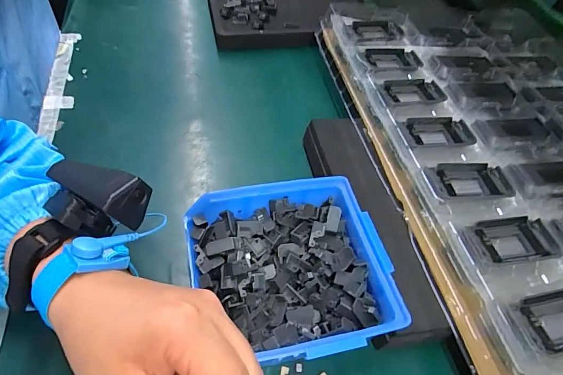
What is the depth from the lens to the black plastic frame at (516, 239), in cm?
28.5
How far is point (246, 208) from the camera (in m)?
0.24
